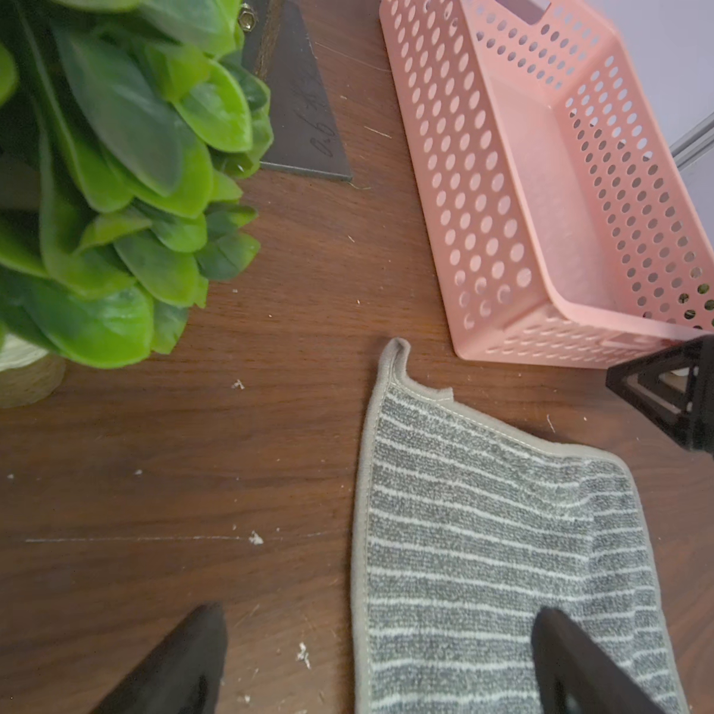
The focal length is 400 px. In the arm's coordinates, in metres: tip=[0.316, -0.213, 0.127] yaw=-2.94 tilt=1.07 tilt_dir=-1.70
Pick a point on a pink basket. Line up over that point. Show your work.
Pink basket: pixel (575, 261)
Where the gripper would land: (253, 606)
Offset right in the image ≈ 0.253 m
Offset up in the image ≈ 0.269 m
Image right, in the arm's axes = (cos(yaw), sin(yaw)) = (cos(-2.94), sin(-2.94)) = (-0.980, -0.200)
Image up, in the arm's axes = (-sin(yaw), cos(yaw)) = (0.200, -0.980)
Move = offset right × image right + offset up × image up = 0.253 × (-0.980, -0.200) + 0.269 × (0.200, -0.980) = (-0.194, -0.314) m
Target = tip + move = (0.316, -0.213) + (-0.194, -0.314) = (0.122, -0.527) m
Length of the move = √((-0.194)² + (-0.314)²) = 0.369 m
Lined up already (within 0.02 m)? 0.369 ≥ 0.02, so no
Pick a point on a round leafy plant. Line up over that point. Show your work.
Round leafy plant: pixel (31, 150)
Where the gripper would land: (253, 606)
Offset right in the image ≈ -0.086 m
Offset up in the image ≈ 0.068 m
Image right, in the arm's axes = (cos(yaw), sin(yaw)) = (cos(-2.94), sin(-2.94)) = (-0.980, -0.200)
Image up, in the arm's axes = (-sin(yaw), cos(yaw)) = (0.200, -0.980)
Move = offset right × image right + offset up × image up = -0.086 × (-0.980, -0.200) + 0.068 × (0.200, -0.980) = (0.098, -0.049) m
Target = tip + move = (0.316, -0.213) + (0.098, -0.049) = (0.414, -0.262) m
Length of the move = √(0.098² + (-0.049)²) = 0.110 m
Lined up already (within 0.02 m)? 0.110 ≥ 0.02, so no
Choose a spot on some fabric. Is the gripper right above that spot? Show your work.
Fabric: pixel (500, 522)
Where the gripper would land: (253, 606)
Offset right in the image ≈ 0.137 m
Offset up in the image ≈ 0.042 m
Image right, in the arm's axes = (cos(yaw), sin(yaw)) = (cos(-2.94), sin(-2.94)) = (-0.980, -0.200)
Image up, in the arm's axes = (-sin(yaw), cos(yaw)) = (0.200, -0.980)
Move = offset right × image right + offset up × image up = 0.137 × (-0.980, -0.200) + 0.042 × (0.200, -0.980) = (-0.126, -0.069) m
Target = tip + move = (0.316, -0.213) + (-0.126, -0.069) = (0.190, -0.282) m
Length of the move = √((-0.126)² + (-0.069)²) = 0.144 m
Lined up (within 0.02 m)? 0.144 ≥ 0.02, so no
